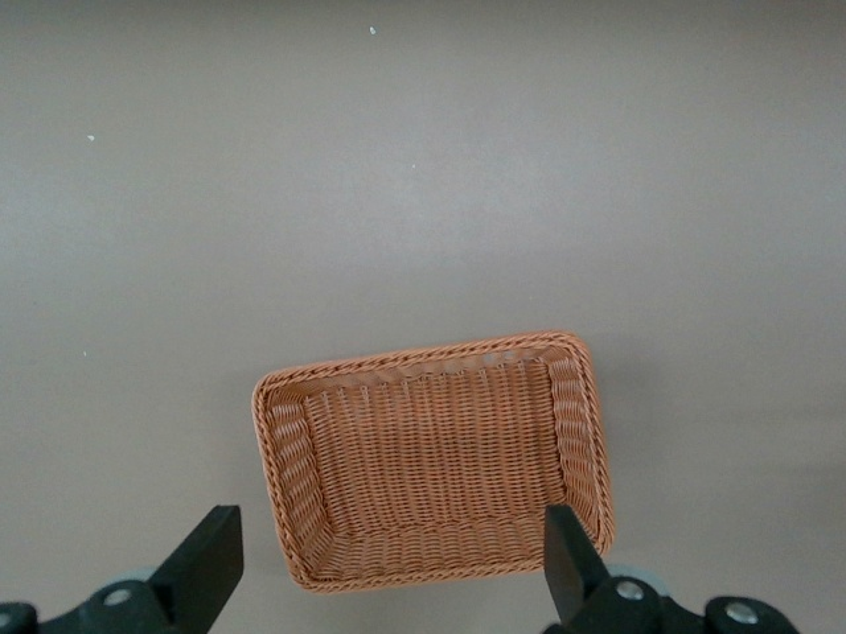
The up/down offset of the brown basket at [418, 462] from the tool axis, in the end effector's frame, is 129 millimetres down.
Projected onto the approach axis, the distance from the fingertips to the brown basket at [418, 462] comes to 397 millimetres.
